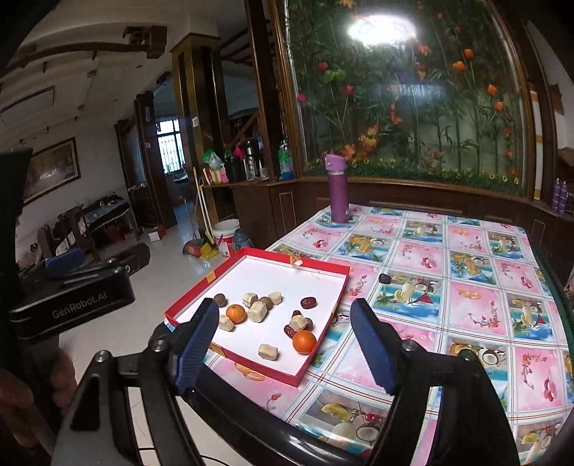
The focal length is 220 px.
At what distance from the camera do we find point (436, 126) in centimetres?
102.1

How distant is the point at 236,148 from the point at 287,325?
80.96 inches

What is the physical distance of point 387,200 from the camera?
4.340 ft

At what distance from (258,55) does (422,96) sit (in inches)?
51.09

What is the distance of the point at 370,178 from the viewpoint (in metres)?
1.356

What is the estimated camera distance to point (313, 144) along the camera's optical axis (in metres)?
1.565

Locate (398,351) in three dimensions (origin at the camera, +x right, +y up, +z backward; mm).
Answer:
(45, -43, -70)

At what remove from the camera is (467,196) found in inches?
39.19

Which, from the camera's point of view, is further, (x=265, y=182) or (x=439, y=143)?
(x=265, y=182)

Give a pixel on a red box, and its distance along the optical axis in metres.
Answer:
(286, 376), 0.231 metres

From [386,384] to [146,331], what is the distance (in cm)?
172.0

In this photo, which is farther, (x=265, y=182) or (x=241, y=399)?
(x=265, y=182)

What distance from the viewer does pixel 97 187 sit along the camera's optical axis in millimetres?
3294

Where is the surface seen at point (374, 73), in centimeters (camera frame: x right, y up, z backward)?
(59.5, 111.2, -104.7)

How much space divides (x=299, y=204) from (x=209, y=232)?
1084 millimetres

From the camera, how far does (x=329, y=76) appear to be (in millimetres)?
1213

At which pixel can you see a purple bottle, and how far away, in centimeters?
(338, 189), 66.8 centimeters

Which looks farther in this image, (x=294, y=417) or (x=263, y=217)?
(x=263, y=217)

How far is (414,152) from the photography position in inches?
46.81
